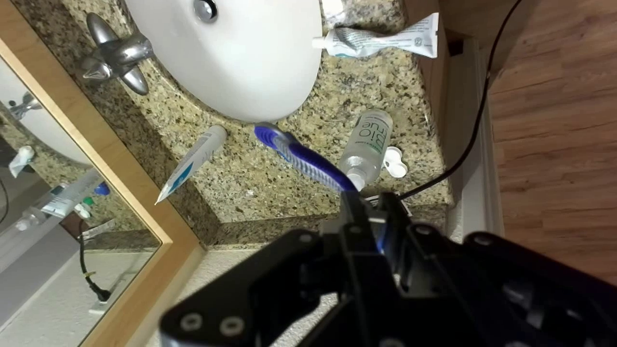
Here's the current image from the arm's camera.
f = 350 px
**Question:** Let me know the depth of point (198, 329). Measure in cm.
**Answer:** around 8.0cm

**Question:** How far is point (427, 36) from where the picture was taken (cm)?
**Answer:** around 44.3cm

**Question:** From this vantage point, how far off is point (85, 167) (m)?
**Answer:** around 0.963m

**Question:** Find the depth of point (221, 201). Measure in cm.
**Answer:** around 84.2cm

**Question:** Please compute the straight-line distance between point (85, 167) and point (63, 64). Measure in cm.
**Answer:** around 41.9cm

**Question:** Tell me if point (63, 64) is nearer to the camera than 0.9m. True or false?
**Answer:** true

